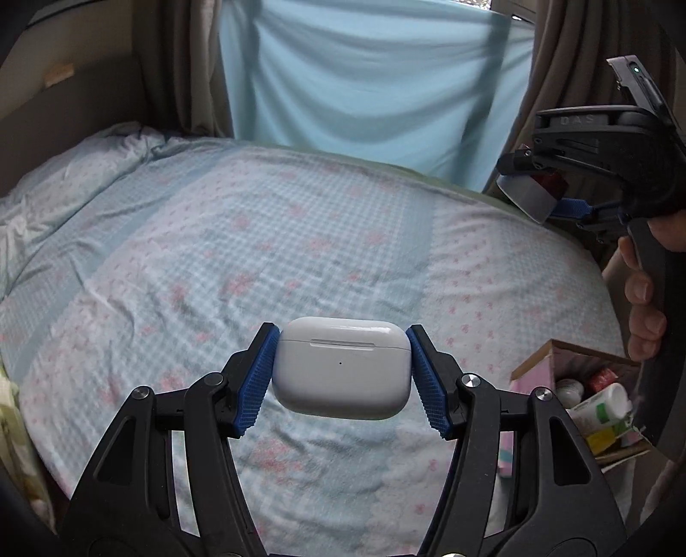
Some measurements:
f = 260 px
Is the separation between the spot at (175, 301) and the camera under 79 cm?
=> Yes
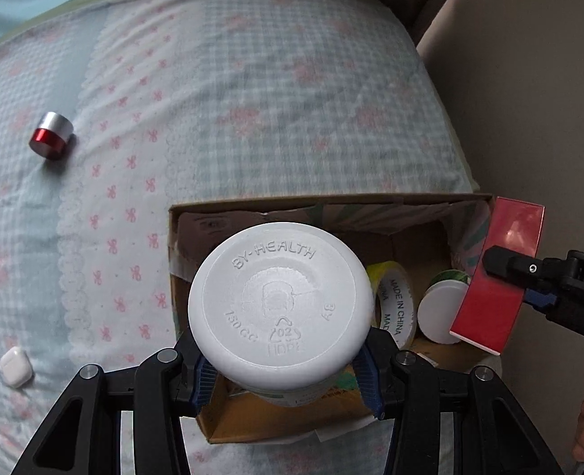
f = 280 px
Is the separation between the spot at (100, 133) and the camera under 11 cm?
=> No
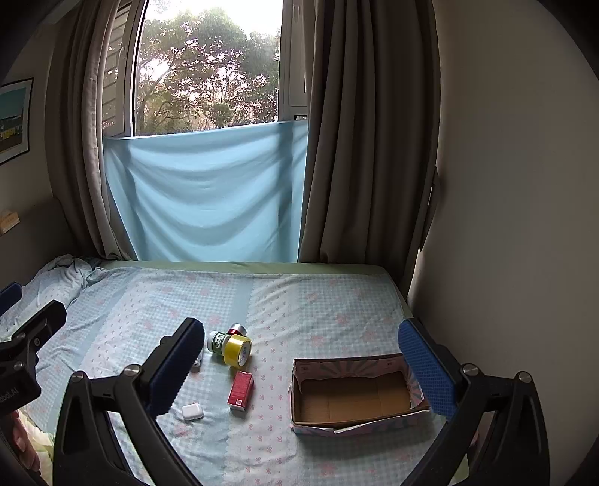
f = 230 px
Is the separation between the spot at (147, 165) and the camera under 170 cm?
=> Yes
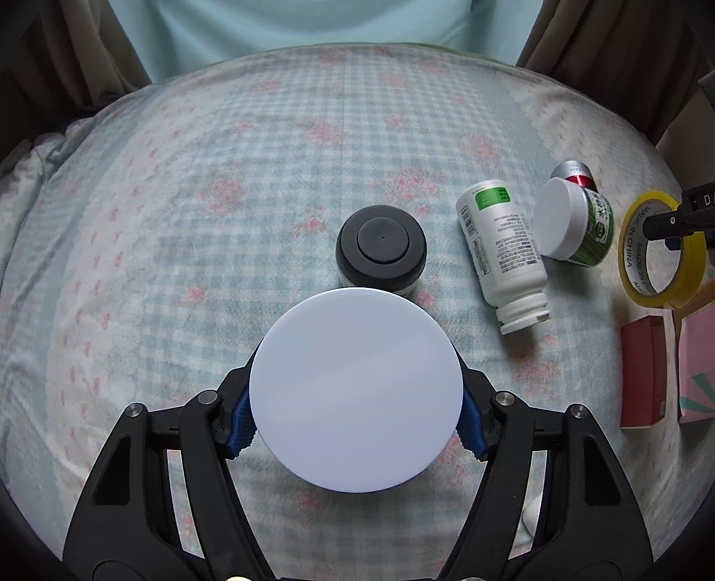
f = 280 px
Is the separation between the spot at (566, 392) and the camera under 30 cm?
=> Yes
